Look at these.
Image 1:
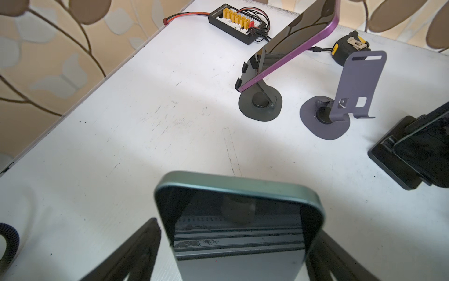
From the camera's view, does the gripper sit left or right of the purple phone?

left

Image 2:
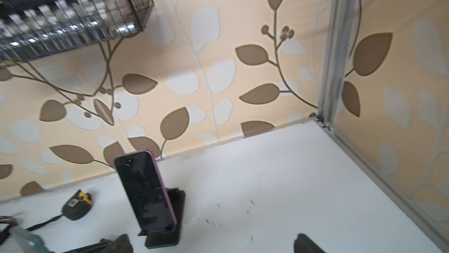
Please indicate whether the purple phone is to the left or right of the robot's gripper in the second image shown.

left

